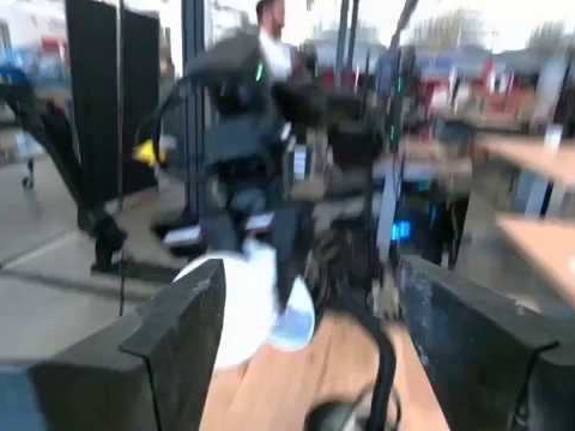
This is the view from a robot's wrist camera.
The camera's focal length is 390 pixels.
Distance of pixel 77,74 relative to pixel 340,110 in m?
~2.91m
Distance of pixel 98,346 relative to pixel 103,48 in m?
~3.41m
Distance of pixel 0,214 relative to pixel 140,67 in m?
~1.89m
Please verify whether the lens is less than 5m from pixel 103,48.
yep
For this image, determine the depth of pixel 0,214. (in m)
~3.45m
